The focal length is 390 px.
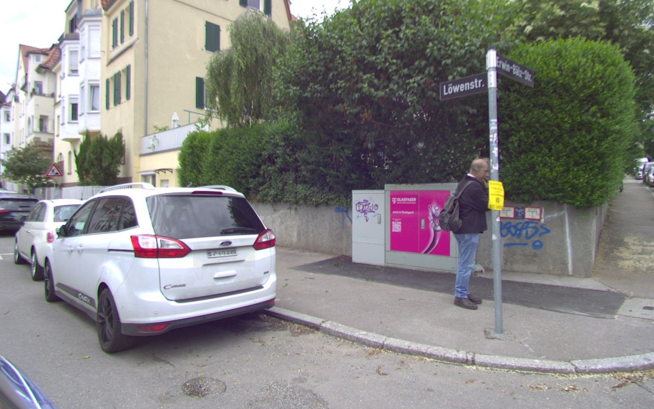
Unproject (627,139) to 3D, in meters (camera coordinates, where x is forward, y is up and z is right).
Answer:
(5.85, 0.97, 4.59)

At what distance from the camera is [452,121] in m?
6.42

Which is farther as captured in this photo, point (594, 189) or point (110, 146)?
point (110, 146)

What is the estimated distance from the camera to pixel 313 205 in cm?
921

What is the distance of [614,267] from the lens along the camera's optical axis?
637cm

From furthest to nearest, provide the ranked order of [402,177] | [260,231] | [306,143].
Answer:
1. [306,143]
2. [402,177]
3. [260,231]

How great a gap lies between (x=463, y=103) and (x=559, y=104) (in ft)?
4.51

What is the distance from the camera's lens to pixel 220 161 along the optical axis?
1169cm

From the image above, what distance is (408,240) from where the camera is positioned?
6.99 meters

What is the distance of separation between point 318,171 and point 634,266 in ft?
20.5

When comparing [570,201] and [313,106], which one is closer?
[570,201]

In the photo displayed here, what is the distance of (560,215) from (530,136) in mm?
1288

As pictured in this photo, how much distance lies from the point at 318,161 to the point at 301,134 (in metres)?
1.15

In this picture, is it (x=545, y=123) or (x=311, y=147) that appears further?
(x=311, y=147)

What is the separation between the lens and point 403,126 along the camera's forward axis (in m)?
6.25

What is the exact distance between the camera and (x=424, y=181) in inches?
268

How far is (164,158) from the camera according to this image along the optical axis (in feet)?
57.6

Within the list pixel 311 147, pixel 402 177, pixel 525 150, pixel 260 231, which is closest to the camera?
pixel 260 231

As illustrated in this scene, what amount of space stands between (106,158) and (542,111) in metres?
19.2

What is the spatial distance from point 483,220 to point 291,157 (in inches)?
227

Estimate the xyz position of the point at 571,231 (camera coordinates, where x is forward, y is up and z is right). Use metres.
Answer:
(5.97, -0.41, 3.78)

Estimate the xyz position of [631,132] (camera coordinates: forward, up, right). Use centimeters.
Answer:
(582, 106, 463)

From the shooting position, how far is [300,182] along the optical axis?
9667mm
